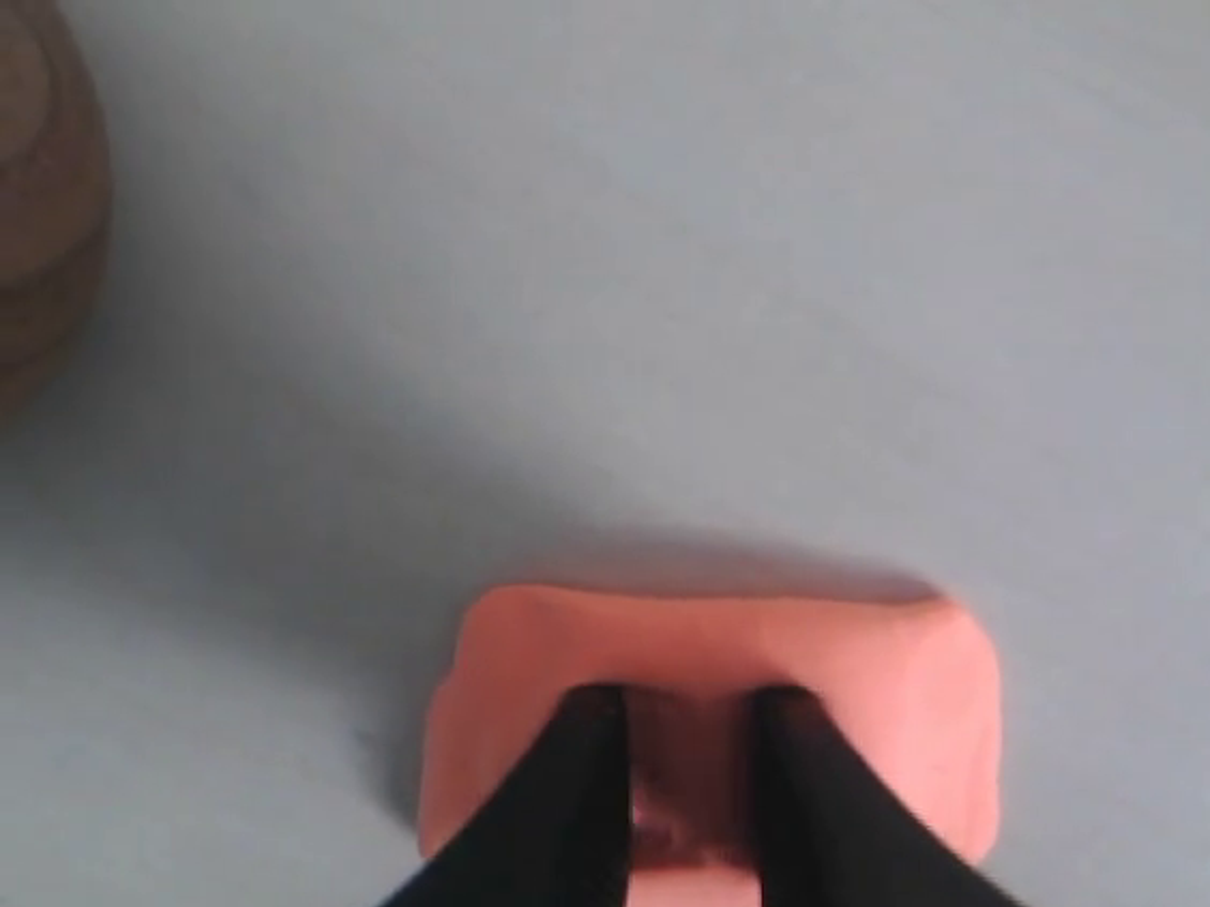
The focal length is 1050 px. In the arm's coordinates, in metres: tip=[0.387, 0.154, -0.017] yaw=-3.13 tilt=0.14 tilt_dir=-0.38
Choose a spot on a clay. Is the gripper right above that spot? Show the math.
Clay: at (912, 676)
Where the gripper would land: (697, 769)
Offset right in the image: about 0.023 m
Offset up in the image: about 0.014 m
Image right, in the arm's axes = (cos(yaw), sin(yaw)) = (cos(-3.13), sin(-3.13)) = (-1.000, -0.012)
Image up, in the arm's axes = (-sin(yaw), cos(yaw)) = (0.012, -1.000)
Move = offset right * image right + offset up * image up = 0.023 * (-1.000, -0.012) + 0.014 * (0.012, -1.000) = (-0.023, -0.014) m
Goal = tip + move = (0.387, 0.154) + (-0.023, -0.014) = (0.364, 0.140) m
Length of the move = sqrt((-0.023)^2 + (-0.014)^2) = 0.027 m
Lined up (within 0.02 m)? 0.027 >= 0.02, so no
